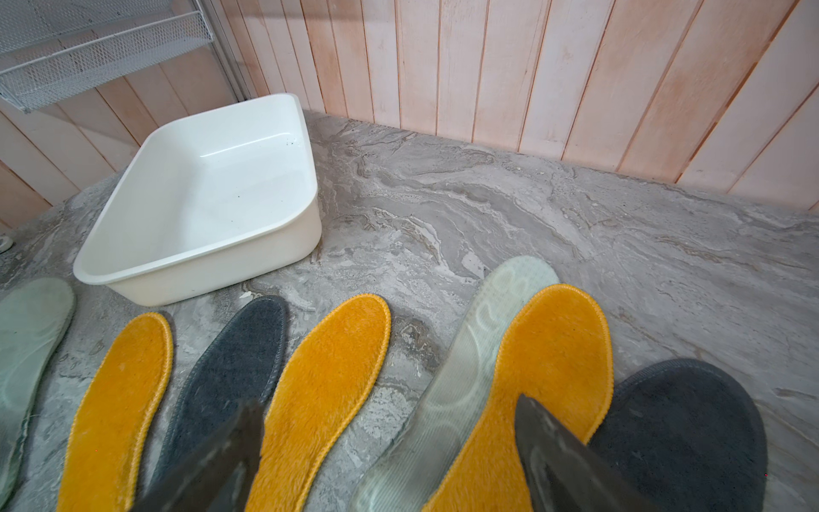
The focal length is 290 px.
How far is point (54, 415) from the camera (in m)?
0.263
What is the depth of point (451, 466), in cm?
20.0
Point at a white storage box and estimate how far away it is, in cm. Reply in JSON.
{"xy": [208, 216], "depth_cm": 41.5}
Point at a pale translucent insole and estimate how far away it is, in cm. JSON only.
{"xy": [405, 475], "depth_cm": 20.2}
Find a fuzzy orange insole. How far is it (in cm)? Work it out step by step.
Pixel: (334, 365)
Endpoints: (278, 383), (347, 424)
Apparent span = sqrt((347 - 278)^2 + (424 - 383)^2) = 80 px
Real span ≈ 6.8 cm
Distance = focal length * real span / apparent span = 290 * 6.8 / 80 = 24.6 cm
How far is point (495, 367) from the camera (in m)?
0.240
